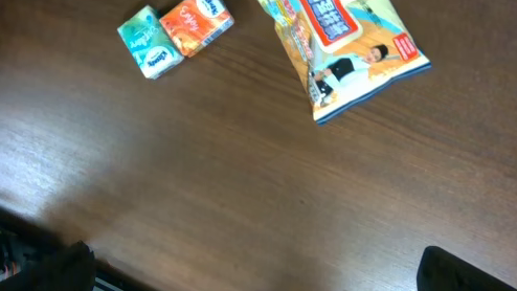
(1) Planning a pinch grasp: is the small orange box narrower than the 200 millimetres finger gap? Yes or no?
Solution: yes
(2) distance the small orange box located at (198, 19) and the packet located at (344, 36)
Solution: 172 millimetres
(3) Looking at this photo, what's the depth of the packet located at (344, 36)?
Solution: 373 millimetres
(4) Where along the depth axis is the small orange box, counting from the camera?
Solution: 405 millimetres
